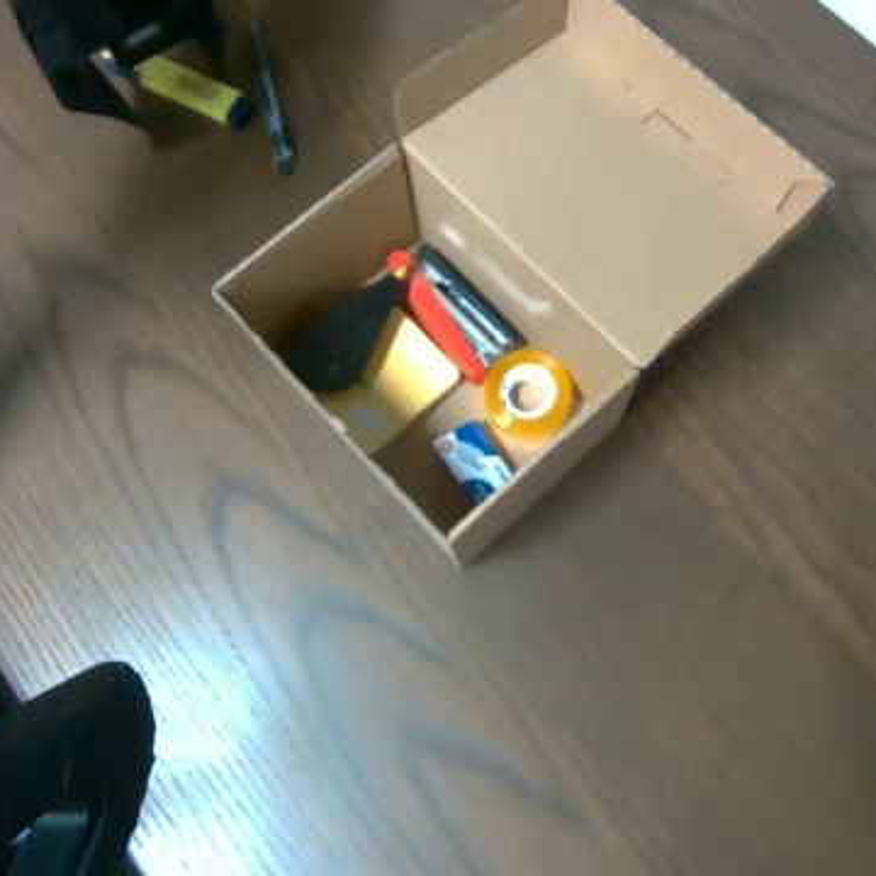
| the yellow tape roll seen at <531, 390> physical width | 2.1 in |
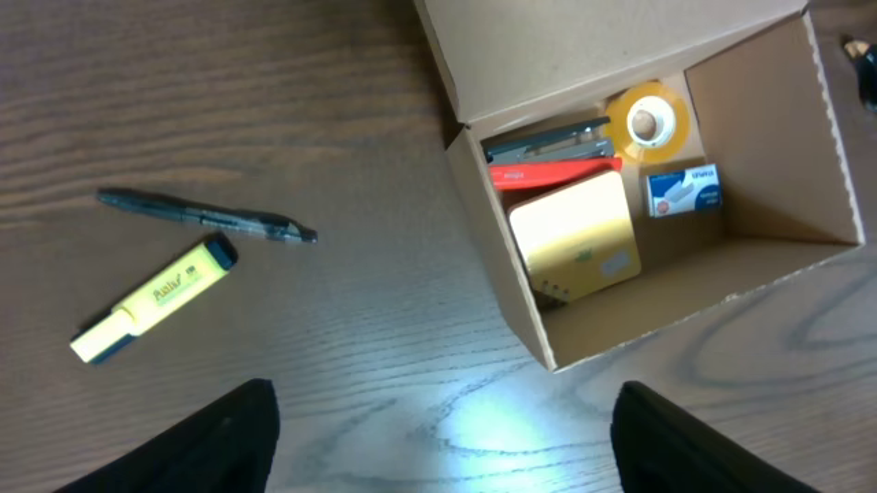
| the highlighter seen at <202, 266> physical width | 1.0 in |
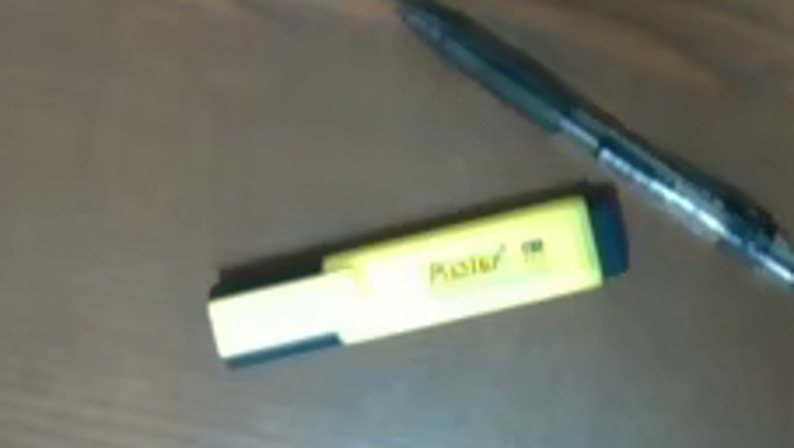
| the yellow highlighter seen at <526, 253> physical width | 1.0 in |
